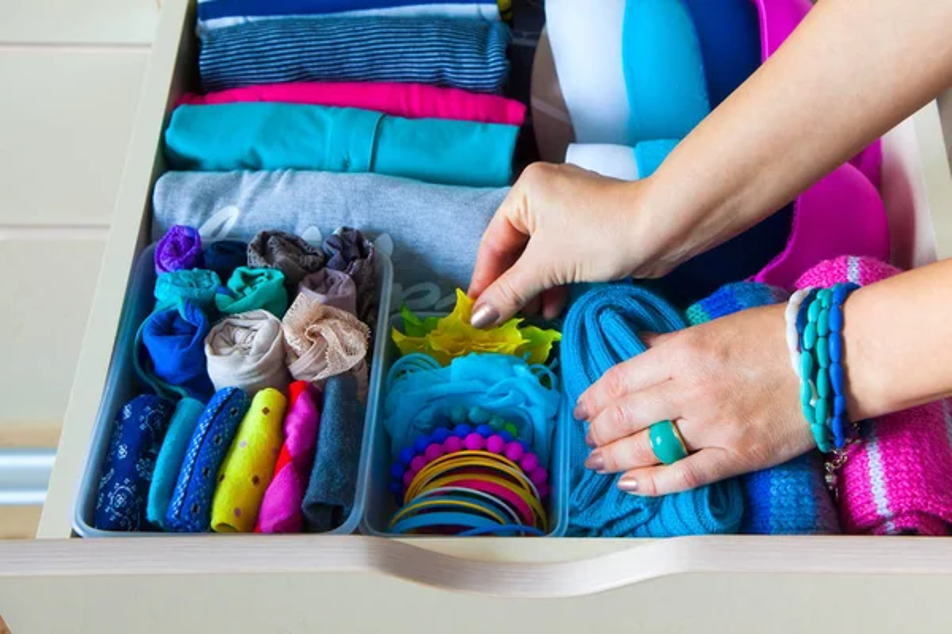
1. Can you estimate how wide the plastic organizer bin at (130,390) actually is, in meters?
Side to side, the width of the plastic organizer bin at (130,390) is about 0.163 metres.
2. What's your best estimate of how long the teal folded garment at (340,141) is, in meters?
A ruler laid along the teal folded garment at (340,141) would read about 0.215 metres.
3. Could you estimate how far the teal folded garment at (340,141) is from the camera, in meters?
From where the picture was taken, the teal folded garment at (340,141) is about 0.972 metres away.
4. How long is the turquoise beaded bracelet at (824,365) physically, in meters?
Based on the photo, the length of the turquoise beaded bracelet at (824,365) is estimated at 0.082 metres.
5. Can you measure the turquoise beaded bracelet at (824,365) to the plastic organizer bin at (130,390), in meters?
The distance from the turquoise beaded bracelet at (824,365) to the plastic organizer bin at (130,390) is 0.378 metres.
